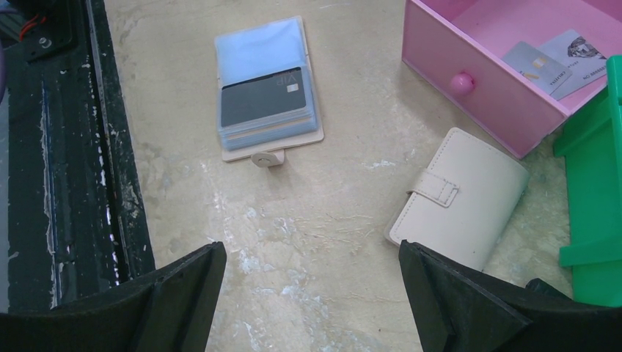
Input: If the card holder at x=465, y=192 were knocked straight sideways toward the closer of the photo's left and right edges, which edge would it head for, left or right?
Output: Right
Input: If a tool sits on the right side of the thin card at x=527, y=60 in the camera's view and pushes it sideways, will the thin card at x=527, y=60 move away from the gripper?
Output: No
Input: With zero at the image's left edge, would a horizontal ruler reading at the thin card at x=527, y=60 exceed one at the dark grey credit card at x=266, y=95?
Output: Yes
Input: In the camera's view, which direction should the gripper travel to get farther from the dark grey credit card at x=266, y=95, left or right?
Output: Right
